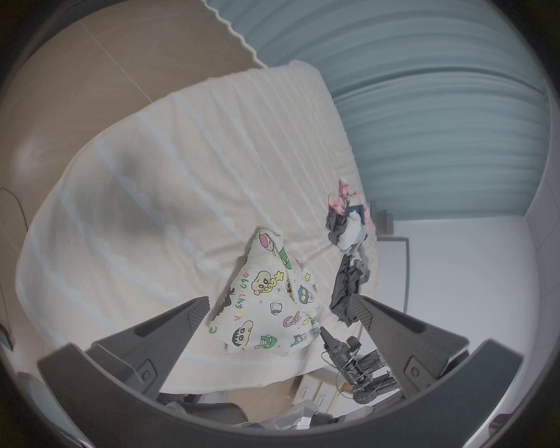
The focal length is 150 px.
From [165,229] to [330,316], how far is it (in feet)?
2.368

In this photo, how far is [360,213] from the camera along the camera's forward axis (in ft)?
2.202

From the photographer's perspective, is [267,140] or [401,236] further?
[401,236]

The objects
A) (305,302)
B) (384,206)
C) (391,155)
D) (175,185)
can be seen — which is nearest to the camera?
(175,185)

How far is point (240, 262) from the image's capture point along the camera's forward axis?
0.272 metres

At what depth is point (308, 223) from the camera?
47.0cm

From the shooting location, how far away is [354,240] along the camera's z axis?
601 mm

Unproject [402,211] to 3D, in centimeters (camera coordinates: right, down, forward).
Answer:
(163.2, -17.3, 166.2)

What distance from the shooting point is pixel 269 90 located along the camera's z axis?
0.358 metres

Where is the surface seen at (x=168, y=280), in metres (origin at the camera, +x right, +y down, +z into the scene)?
(-0.155, 0.079, 0.175)

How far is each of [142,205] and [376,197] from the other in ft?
6.883

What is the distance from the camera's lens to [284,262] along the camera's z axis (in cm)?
29.8

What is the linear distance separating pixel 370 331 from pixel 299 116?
60.5cm

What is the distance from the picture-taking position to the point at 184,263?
0.196 metres

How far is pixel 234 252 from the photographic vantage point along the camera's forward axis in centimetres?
26.5

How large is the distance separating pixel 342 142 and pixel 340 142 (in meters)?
0.054

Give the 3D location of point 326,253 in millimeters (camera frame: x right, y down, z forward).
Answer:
(180, 114, 565)

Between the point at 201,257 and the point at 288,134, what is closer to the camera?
the point at 201,257

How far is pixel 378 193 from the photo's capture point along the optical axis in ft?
5.318

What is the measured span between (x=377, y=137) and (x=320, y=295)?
4.575 ft

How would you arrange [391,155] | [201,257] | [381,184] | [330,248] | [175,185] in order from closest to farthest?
[175,185], [201,257], [330,248], [391,155], [381,184]

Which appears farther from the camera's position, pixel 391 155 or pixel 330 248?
pixel 391 155

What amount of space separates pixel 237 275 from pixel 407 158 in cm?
170.6
